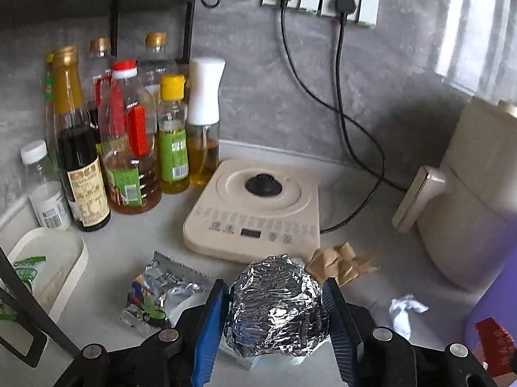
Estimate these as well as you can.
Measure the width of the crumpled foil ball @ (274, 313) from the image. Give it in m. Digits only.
0.038
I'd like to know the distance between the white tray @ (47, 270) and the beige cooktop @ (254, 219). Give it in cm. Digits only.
28.0
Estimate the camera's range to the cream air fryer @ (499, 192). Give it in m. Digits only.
0.237
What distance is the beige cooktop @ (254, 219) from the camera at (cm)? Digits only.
34.7
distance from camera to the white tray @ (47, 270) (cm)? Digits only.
22.8
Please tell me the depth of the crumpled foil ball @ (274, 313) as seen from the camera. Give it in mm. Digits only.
98
